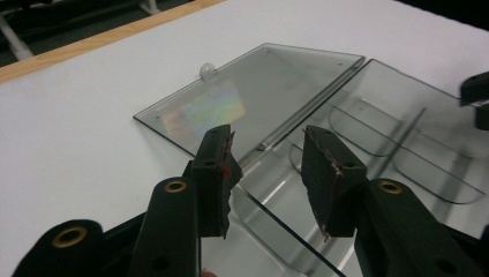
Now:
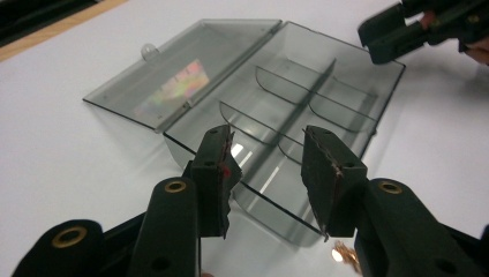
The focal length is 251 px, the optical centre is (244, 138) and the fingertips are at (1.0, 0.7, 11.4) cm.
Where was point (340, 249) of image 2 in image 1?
out of view
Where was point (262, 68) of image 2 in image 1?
[336, 107]
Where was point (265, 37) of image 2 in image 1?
[345, 74]
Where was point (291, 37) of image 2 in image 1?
[371, 76]
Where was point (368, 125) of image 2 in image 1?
[467, 195]
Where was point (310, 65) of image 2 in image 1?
[387, 109]
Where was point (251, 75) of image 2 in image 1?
[325, 115]
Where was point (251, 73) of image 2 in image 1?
[326, 113]
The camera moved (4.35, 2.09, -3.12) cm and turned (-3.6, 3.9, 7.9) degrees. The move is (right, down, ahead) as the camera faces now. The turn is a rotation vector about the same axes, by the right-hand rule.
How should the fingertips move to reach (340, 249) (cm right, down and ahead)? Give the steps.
Match in image 1: out of view, so can't triangulate
Depth ≈ 17.4 cm
Right of the camera = (x − centre x) × depth / focal length = (340 − 244) × 17.4 / 251 = 6.7 cm
Down from the camera = (y − centre y) × depth / focal length = (249 − 138) × 17.4 / 251 = 7.7 cm
Offset = (right, down, depth) − fingertips = (6.7, 7.7, 17.4) − (1.0, 0.7, 11.4) = (5.7, 7.0, 6.0) cm
Would closing now pinch that exact spot? no
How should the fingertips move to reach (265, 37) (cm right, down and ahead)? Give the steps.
Match in image 1: (345, 74)
Lens distortion: small
Without the rotation = (345, 74) rotated by (3.6, -3.9, -7.9) degrees = (317, 47)
Parallax in x = 317 − 265 = 52 px
Pixels from centre = 317 − 244 = 73 px
Depth = (focal length × move right − pixels from centre × move ahead) / parallax = (251 × 4.35 − 73 × (-3.12)) / 52 = (1091.85 − (-227.76)) / 52 = 1319.61 / 52 = 25.4 cm
Right of the camera = (x − centre x) × depth / focal length = (265 − 244) × 25.4 / 251 = 2.1 cm
Down from the camera = (y − centre y) × depth / focal length = (37 − 138) × 25.4 / 251 = -10.2 cm
Offset = (right, down, depth) − fingertips = (2.1, -10.2, 25.4) − (1.0, 0.7, 11.4) = (1.1, -10.9, 14.0) cm
Would closing now pinch that exact spot? no
